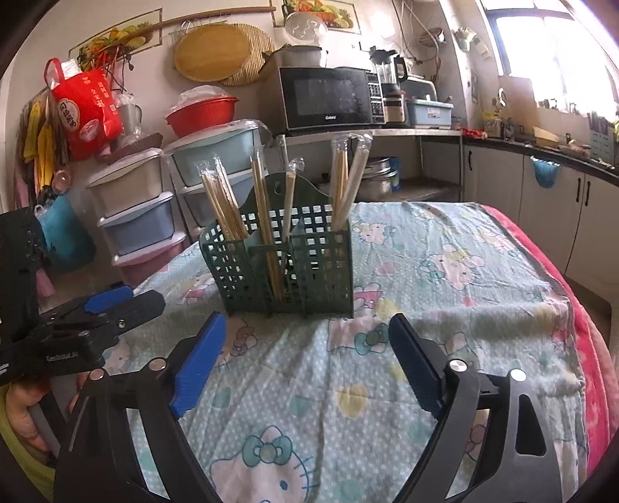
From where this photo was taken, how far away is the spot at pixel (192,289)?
Somewhere near 37.3 cm.
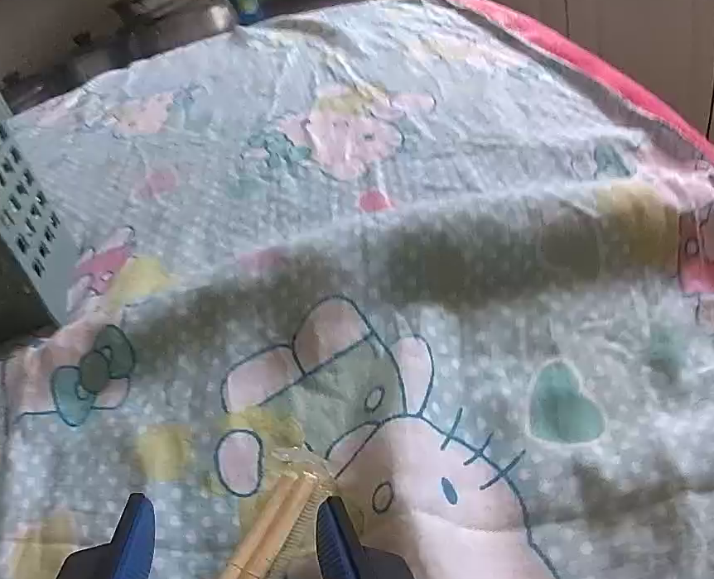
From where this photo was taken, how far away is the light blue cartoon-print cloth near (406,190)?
Somewhere near 22.5 cm.
